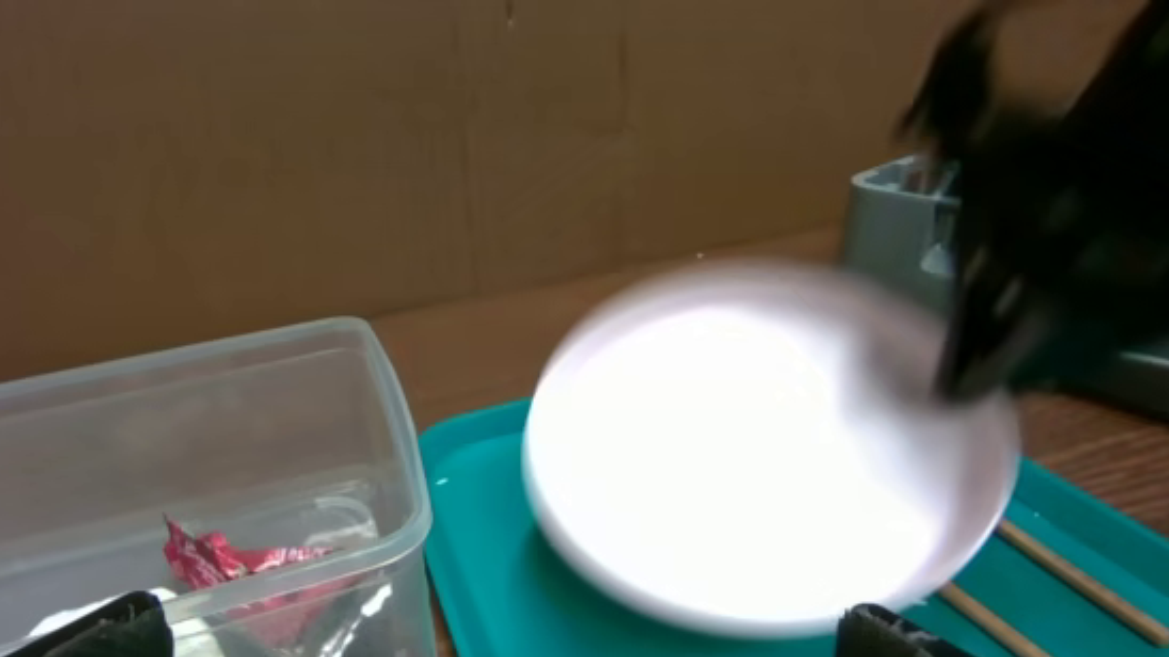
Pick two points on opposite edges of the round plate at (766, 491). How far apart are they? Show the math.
True span ≈ 19.0 cm
Edge pixels: (525, 450), (1018, 450)
Apparent span = 1018 − 525 = 493 px
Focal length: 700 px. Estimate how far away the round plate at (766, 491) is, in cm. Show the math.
Depth = focal length × true span ÷ apparent span = 700 × 19.0 ÷ 493 = 27.0 cm
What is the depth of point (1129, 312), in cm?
21.0
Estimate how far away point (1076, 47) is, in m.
0.727
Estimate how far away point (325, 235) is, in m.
0.569
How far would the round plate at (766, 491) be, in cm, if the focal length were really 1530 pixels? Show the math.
Depth = focal length × true span ÷ apparent span = 1530 × 19.0 ÷ 493 = 59.0 cm
